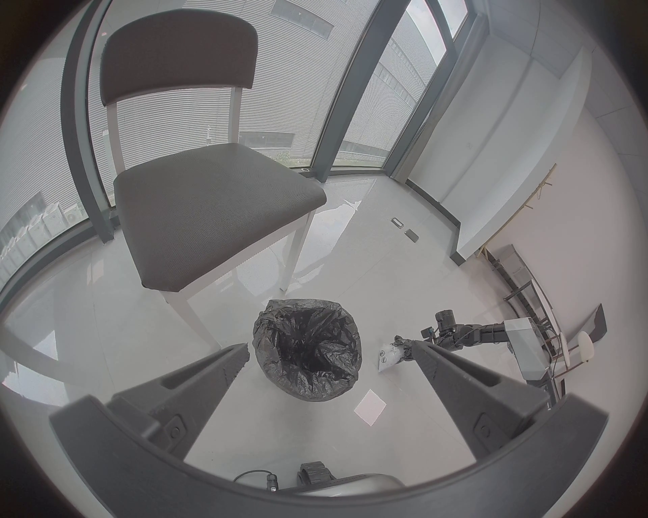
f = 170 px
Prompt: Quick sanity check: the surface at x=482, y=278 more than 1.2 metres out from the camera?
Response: Yes.

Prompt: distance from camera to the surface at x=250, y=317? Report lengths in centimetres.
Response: 57.2 centimetres.

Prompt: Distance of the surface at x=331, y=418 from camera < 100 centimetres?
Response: Yes.

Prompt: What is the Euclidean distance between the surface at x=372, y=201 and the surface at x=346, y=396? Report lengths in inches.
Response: 59.1 inches.

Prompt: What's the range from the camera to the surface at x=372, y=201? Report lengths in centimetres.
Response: 154.4 centimetres.

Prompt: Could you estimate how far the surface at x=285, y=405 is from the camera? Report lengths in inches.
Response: 17.0 inches.

